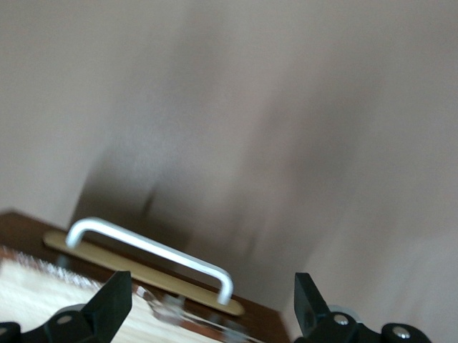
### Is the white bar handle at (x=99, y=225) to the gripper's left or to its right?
Left.

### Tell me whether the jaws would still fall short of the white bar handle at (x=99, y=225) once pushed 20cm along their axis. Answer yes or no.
No.

